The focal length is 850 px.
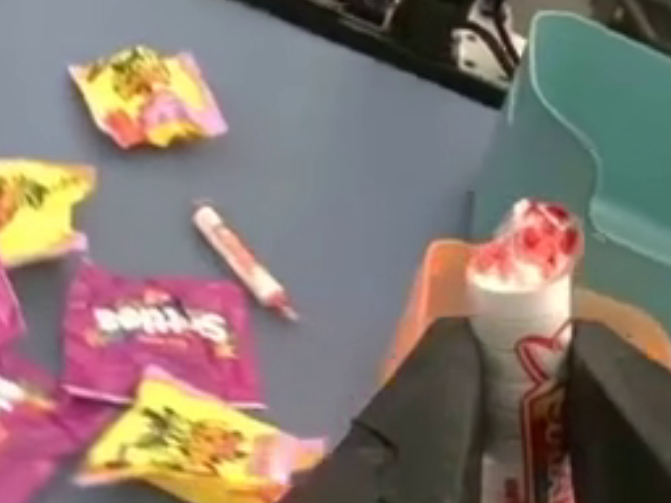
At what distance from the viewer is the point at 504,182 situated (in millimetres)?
468

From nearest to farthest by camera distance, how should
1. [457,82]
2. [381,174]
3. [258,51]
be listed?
[381,174]
[258,51]
[457,82]

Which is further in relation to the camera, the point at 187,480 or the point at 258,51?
the point at 258,51

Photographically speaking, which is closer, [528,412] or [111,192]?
[528,412]

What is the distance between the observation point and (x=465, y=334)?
99 millimetres

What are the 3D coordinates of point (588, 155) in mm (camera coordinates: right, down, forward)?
(124, -47, 404)

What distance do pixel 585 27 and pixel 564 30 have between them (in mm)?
14

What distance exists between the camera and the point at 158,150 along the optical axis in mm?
478

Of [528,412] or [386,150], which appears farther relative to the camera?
[386,150]

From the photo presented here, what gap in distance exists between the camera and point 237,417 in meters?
0.340

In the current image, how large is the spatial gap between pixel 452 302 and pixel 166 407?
13.8 cm

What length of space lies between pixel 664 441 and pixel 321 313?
35.8 cm

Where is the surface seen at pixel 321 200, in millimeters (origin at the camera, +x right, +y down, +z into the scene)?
(-7, -30, 495)

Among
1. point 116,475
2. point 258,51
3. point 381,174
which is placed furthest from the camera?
point 258,51

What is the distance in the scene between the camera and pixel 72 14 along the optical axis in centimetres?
54.9

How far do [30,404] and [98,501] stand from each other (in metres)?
0.046

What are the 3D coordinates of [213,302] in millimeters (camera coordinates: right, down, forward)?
(-55, 23, 405)

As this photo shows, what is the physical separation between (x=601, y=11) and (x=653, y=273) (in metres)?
2.283

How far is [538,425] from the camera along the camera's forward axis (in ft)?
0.324

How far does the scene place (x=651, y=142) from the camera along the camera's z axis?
22.31 inches

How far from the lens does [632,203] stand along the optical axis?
0.593 meters

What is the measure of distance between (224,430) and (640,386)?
0.264 metres

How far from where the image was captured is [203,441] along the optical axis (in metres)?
0.322
